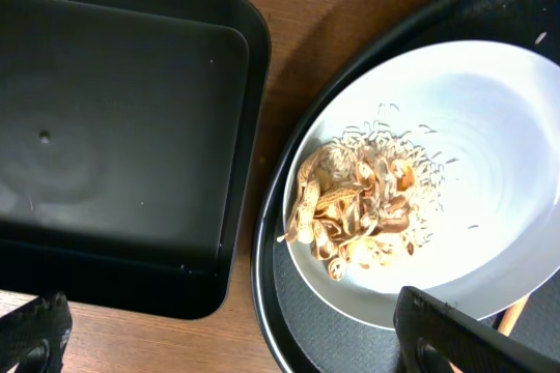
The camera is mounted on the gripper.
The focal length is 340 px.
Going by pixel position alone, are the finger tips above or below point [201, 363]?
Above

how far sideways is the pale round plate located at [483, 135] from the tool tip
Right 153 mm

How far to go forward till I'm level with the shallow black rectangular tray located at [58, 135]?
Roughly 141 mm

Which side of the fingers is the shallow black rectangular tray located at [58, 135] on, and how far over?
Left 115 mm

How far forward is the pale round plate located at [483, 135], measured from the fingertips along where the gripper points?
Roughly 128 mm

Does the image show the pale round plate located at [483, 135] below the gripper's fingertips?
No

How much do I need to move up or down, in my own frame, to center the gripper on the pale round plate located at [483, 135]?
Up 11 mm

